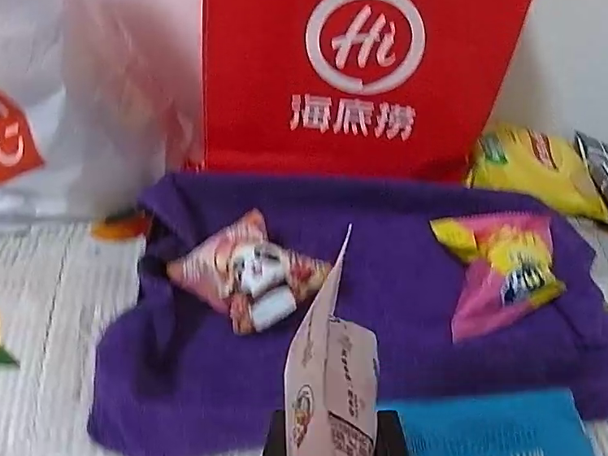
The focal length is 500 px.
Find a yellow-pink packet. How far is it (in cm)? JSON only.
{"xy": [503, 263], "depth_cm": 33.0}
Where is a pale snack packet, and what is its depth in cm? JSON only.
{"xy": [333, 384], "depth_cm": 10.3}
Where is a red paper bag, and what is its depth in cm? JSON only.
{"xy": [366, 35], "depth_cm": 31.5}
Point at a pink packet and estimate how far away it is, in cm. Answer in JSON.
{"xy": [252, 280], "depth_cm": 29.6}
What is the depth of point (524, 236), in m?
0.34
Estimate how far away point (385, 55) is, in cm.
32.8
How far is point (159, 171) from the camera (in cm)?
38.3
